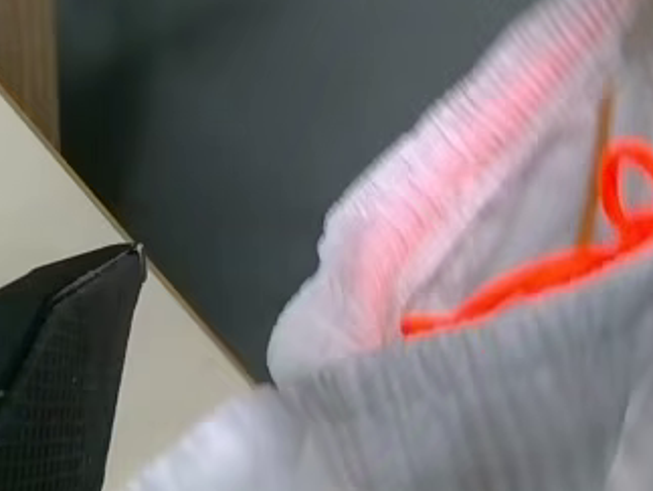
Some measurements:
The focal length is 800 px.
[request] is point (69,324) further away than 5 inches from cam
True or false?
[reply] false
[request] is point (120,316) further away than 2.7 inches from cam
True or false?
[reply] true
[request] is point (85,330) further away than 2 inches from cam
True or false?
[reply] true
